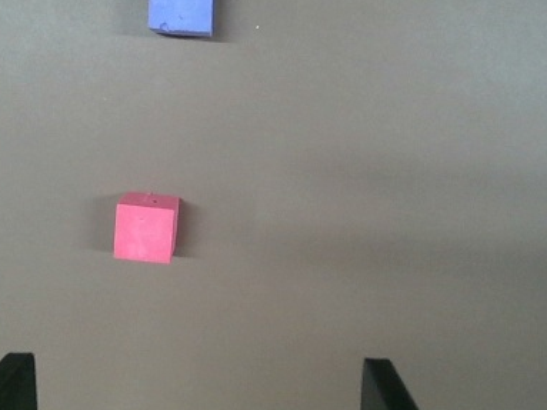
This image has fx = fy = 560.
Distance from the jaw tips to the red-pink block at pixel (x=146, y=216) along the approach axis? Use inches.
16 inches in the pointing direction.

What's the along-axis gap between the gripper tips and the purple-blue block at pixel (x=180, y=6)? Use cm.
39 centimetres from the fingertips.

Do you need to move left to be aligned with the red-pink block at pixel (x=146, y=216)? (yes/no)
Yes.

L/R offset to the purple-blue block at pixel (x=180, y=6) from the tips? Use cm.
Just about 4 centimetres left.

